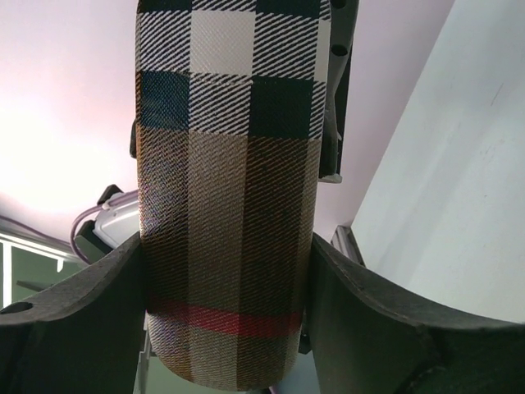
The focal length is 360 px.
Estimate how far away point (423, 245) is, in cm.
45.6
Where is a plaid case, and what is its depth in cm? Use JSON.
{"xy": [234, 53], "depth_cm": 9.3}
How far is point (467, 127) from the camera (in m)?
0.434
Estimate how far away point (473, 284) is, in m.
0.348
